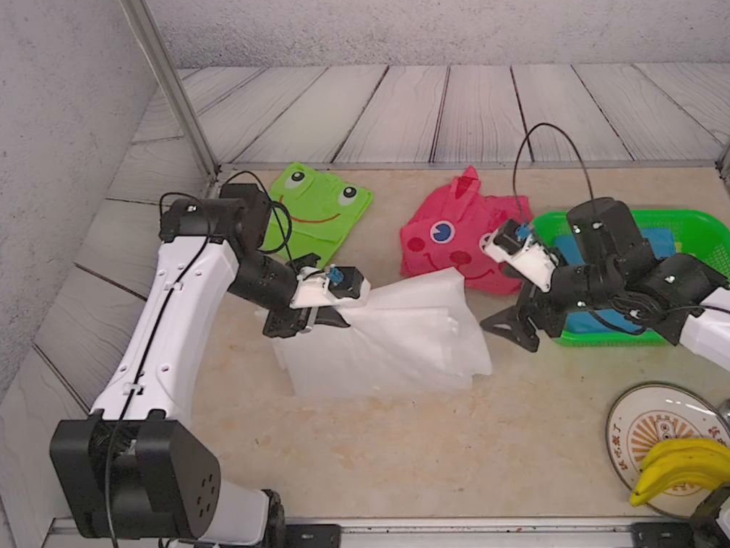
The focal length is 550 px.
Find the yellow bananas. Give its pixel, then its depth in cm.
(692, 457), 75.9 cm
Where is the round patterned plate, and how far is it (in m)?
(645, 416), 0.865 m
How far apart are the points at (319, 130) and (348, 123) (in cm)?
6.8
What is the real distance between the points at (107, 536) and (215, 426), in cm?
45.6
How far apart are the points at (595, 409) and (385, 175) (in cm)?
64.9
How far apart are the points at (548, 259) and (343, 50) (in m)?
0.608
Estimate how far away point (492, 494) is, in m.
0.803
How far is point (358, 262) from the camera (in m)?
1.080
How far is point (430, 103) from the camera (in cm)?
114.2
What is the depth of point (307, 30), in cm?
102.4
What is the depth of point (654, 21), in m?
1.010
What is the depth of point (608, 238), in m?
0.584
